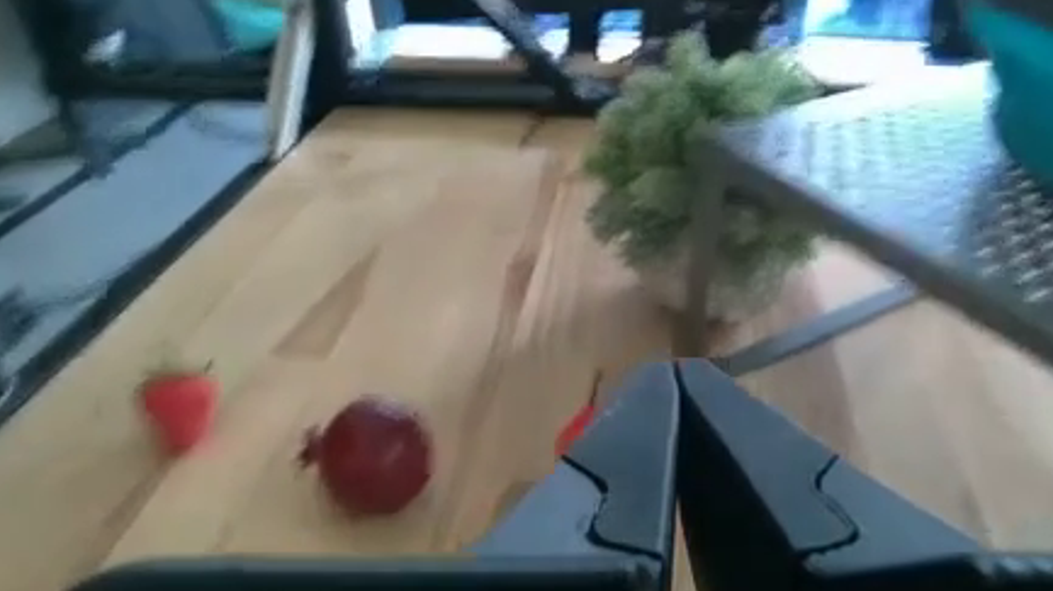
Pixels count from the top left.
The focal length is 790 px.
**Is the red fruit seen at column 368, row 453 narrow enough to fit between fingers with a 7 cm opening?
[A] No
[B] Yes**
[B] Yes

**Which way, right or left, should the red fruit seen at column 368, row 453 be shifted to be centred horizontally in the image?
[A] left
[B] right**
[B] right

